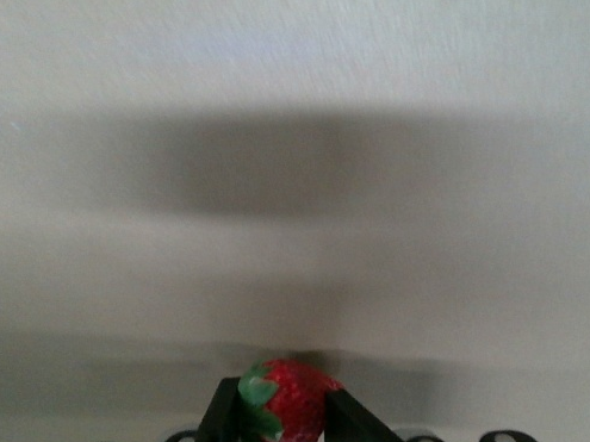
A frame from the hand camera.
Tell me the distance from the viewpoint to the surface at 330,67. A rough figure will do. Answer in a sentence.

Its depth is about 13 centimetres.

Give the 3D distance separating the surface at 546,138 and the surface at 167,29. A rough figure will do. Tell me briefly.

Looks like 11 centimetres.

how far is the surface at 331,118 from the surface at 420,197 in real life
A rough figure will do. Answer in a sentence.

The distance is about 3 centimetres.

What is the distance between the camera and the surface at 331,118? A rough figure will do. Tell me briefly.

Estimated at 13 centimetres.

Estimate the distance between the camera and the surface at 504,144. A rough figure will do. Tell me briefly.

13 centimetres from the camera.

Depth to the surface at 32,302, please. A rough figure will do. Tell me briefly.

Roughly 16 centimetres from the viewpoint.

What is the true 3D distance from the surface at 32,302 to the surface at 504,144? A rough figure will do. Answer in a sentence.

I'd say 16 centimetres.

